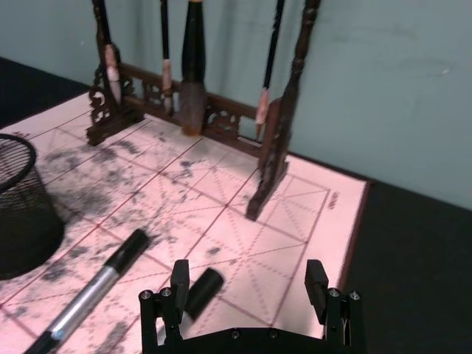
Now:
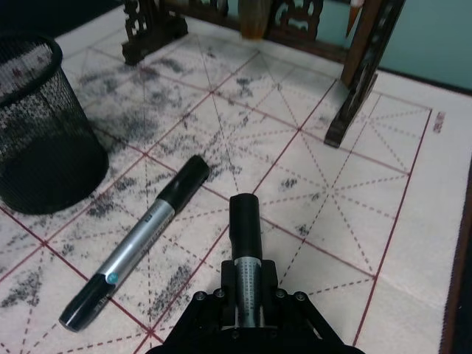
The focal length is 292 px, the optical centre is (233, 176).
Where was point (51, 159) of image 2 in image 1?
[16, 234]
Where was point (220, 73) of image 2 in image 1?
[167, 156]
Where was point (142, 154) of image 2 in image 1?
[95, 226]
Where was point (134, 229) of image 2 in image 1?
[82, 292]
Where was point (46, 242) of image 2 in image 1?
[1, 305]
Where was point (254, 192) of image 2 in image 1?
[185, 258]
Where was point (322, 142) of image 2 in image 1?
[243, 216]
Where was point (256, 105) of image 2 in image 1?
[194, 185]
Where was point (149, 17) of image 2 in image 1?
[111, 108]
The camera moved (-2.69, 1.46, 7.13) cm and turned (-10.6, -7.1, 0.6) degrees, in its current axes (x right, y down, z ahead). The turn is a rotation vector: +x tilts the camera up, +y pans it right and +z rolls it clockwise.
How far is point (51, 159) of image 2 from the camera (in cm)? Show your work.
Same point in image 1: (16, 234)
Lens distortion: small
Corrected for the turn = (16, 234) rotated by (10.6, 7.1, -0.6) degrees = (71, 179)
Parallax in x = 71 - 51 = 20 px
Pixels from centre = 71 - 233 = -162 px
Depth = (focal length * move right - pixels from centre * move ahead) / parallax = (292 * (-2.69) - (-162) * 7.13) / 20 = (-785.48 - (-1155.06)) / 20 = 369.58 / 20 = 18.5 cm
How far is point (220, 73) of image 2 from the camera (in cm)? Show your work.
Same point in image 1: (167, 156)
Lens distortion: small
Corrected for the turn = (167, 156) rotated by (10.6, 7.1, -0.6) degrees = (202, 102)
Parallax in y = 102 - 73 = 29 px
Pixels from centre = 102 - 176 = -74 px
Depth = (focal length * move down - pixels from centre * move ahead) / parallax = (292 * 1.46 - (-74) * 7.13) / 29 = (426.32 - (-527.62)) / 29 = 953.94 / 29 = 32.9 cm
